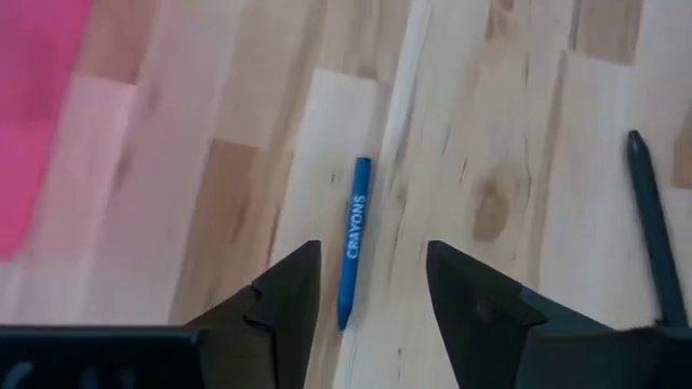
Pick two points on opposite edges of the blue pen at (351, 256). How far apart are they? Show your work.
True size ≈ 8.9 cm
Edge pixels: (341, 330), (365, 157)
Apparent size = sqrt((365 - 341)^2 + (330 - 157)^2) = 175 px
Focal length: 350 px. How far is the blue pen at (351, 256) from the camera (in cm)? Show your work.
Distance from the camera = focal length * true size / apparent size = 350 * 8.9 / 175 = 17.8 cm
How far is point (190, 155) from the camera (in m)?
0.183
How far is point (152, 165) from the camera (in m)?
0.182
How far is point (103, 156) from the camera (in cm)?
18.1
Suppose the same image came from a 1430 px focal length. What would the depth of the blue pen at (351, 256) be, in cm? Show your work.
Distance from the camera = focal length * true size / apparent size = 1430 * 8.9 / 175 = 72.7 cm
